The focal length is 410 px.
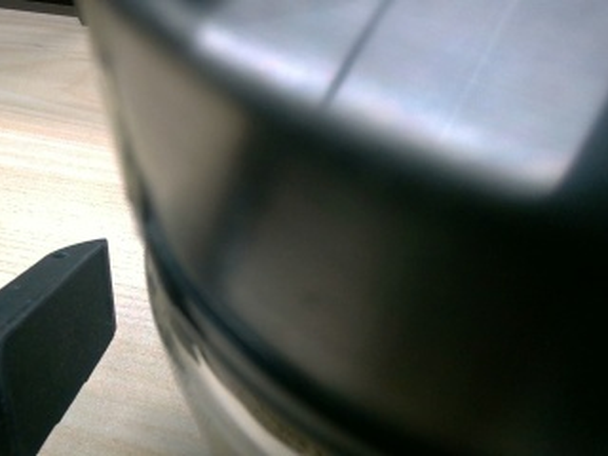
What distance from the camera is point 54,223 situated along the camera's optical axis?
0.702ft

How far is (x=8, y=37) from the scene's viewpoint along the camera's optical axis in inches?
12.51

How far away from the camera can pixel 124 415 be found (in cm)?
15.9

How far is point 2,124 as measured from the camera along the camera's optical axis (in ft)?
0.834

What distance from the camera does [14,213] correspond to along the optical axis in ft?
0.700

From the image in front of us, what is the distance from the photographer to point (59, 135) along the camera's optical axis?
0.833 feet

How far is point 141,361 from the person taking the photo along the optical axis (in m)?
0.174

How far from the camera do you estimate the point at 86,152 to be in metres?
0.246

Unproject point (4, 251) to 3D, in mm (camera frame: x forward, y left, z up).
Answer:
(199, 155, -12)

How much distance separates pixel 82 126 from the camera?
261 millimetres

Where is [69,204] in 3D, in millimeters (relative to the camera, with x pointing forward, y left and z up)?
(222, 134, 14)
